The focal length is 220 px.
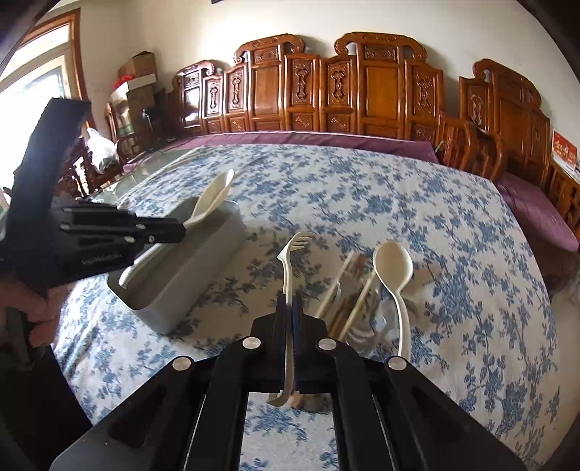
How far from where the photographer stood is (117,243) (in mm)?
106

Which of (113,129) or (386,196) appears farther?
(113,129)

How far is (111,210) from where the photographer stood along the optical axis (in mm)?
153

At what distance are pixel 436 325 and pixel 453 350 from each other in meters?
0.04

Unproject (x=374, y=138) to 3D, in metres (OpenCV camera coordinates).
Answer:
(0.445, -0.552, 1.004)

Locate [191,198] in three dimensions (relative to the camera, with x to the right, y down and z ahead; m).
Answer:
(-0.165, -0.079, 0.349)

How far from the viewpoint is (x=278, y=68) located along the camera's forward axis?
1.06 m

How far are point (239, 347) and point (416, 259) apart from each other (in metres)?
0.28

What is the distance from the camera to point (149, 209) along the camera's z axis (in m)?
0.46

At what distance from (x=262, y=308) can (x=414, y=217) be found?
289 millimetres

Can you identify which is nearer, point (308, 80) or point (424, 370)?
point (424, 370)

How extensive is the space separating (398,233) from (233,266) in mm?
249

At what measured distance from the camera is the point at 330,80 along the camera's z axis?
3.280 ft

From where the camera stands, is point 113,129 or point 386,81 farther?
point 113,129

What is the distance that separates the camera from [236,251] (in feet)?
1.05

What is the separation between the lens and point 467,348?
16.7 cm

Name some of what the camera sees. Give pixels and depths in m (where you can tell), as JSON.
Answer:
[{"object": "clear glass", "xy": [366, 326]}, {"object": "cream fork", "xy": [288, 272]}, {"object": "bin", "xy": [188, 275], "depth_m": 0.237}, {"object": "cream spoon", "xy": [393, 271], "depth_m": 0.248}]

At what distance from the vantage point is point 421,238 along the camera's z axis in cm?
30.1
